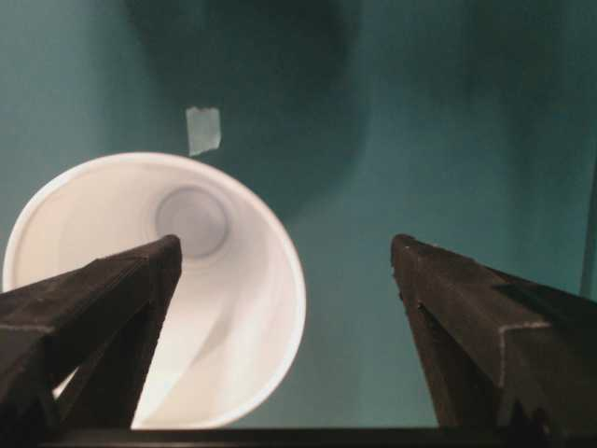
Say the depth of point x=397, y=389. It's about 0.253 m away.
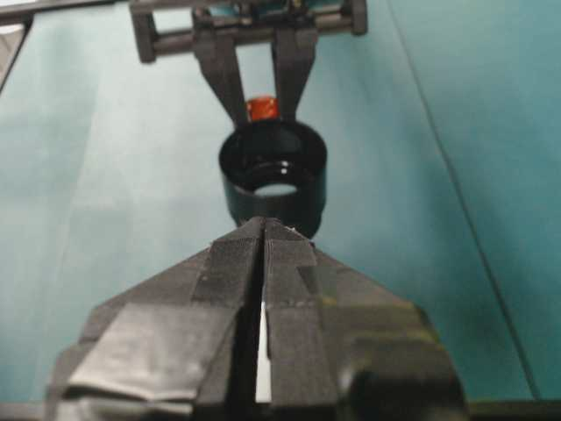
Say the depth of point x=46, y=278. It's about 0.444 m away.
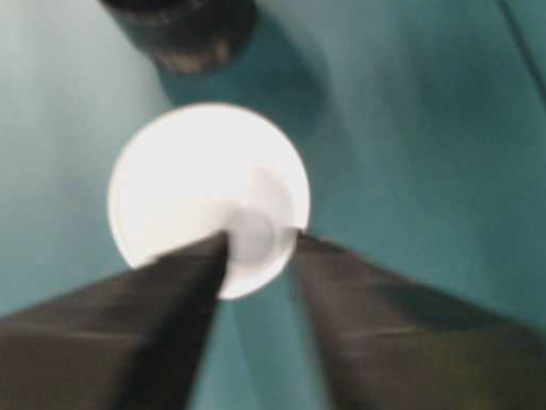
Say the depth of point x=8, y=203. It's about 0.355 m away.
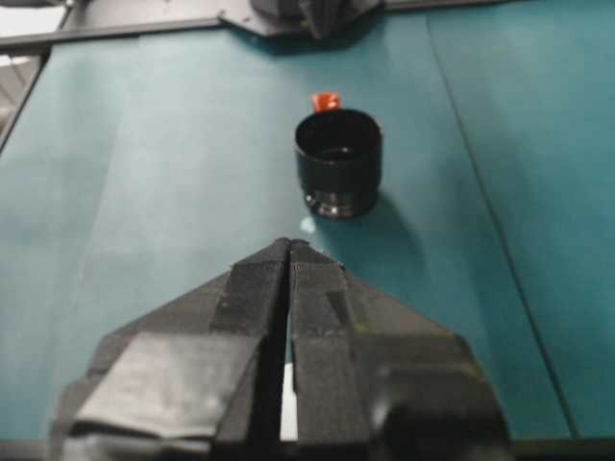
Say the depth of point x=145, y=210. It's about 0.533 m away.
